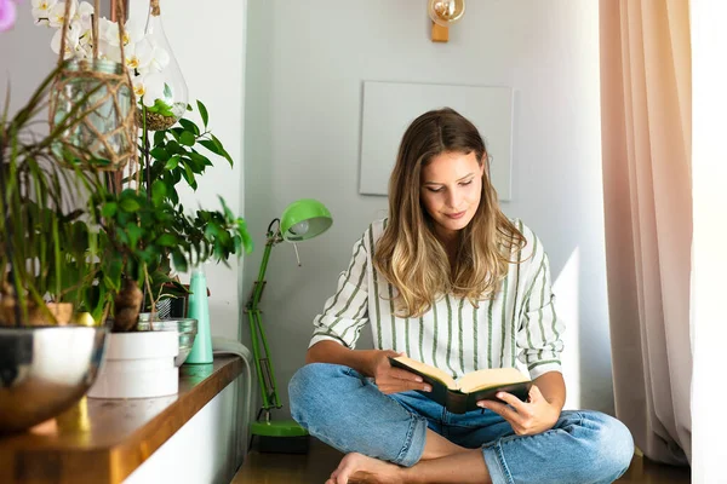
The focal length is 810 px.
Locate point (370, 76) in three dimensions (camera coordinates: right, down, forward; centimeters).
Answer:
(2, -51, 250)

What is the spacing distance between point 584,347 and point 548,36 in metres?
0.98

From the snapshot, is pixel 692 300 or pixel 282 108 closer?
pixel 692 300

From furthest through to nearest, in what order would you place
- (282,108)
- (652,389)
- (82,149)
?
(282,108) → (652,389) → (82,149)

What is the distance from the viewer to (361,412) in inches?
71.1

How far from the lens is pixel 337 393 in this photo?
1.81 metres

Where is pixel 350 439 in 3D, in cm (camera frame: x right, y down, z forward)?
(-3, 44, 181)

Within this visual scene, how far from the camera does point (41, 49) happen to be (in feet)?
8.09

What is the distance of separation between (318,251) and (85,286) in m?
1.16

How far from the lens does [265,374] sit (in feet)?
8.01

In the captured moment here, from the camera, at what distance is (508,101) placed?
250 centimetres

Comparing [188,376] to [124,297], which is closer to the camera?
[124,297]

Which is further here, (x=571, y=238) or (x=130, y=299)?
(x=571, y=238)

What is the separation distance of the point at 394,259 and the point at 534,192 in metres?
0.77

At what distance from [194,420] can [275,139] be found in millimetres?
1107

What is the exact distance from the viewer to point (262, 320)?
2479mm

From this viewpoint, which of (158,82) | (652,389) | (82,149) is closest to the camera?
(82,149)

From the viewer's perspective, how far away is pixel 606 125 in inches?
92.4

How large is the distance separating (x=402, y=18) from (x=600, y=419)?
1369 mm

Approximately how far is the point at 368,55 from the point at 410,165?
0.71m

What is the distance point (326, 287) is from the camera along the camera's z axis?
8.15 ft

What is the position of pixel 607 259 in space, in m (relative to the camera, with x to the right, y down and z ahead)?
(0.70, 0.05, 2.32)

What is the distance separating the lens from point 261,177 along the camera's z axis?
2488 mm
